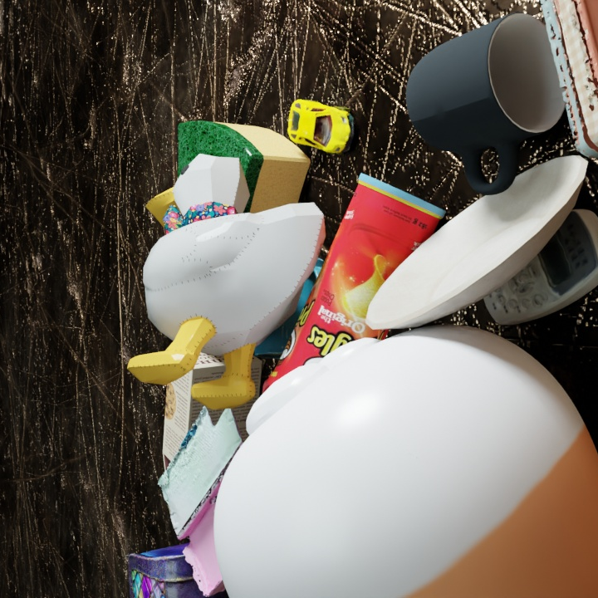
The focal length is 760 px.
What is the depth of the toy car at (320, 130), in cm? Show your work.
Opposite edges: (287, 118), (353, 135)
Physical size ≈ 7.1 cm
Size in the image = √((353 - 287)² + (135 - 118)²) = 68 px
Depth = focal length × physical size / size in the image = 760 × 7.1 / 68 = 79.4 cm
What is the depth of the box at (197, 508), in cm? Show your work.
Opposite edges: (228, 408), (204, 596)
Physical size ≈ 21.3 cm
Size in the image = √((228 - 204)² + (596 - 408)²) = 190 px
Depth = focal length × physical size / size in the image = 760 × 21.3 / 190 = 85.2 cm
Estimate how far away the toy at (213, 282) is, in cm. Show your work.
Opposite edges: (238, 159), (148, 383)
Physical size ≈ 23.0 cm
Size in the image = √((238 - 148)² + (383 - 159)²) = 241 px
Depth = focal length × physical size / size in the image = 760 × 23.0 / 241 = 72.5 cm
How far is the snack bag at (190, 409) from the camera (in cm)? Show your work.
Opposite edges: (260, 360), (164, 467)
Physical size ≈ 18.4 cm
Size in the image = √((260 - 164)² + (467 - 360)²) = 144 px
Depth = focal length × physical size / size in the image = 760 × 18.4 / 144 = 97.1 cm
